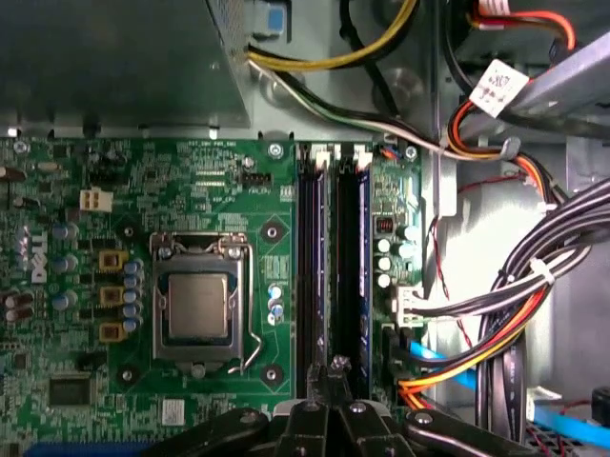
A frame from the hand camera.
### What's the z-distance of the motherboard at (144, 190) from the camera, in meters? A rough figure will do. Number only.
0.20

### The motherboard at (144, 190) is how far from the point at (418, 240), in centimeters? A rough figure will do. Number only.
15

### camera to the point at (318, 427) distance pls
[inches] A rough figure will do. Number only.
4

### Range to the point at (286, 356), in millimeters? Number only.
199

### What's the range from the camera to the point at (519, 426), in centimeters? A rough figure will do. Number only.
14

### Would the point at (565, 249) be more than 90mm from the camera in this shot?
Yes.

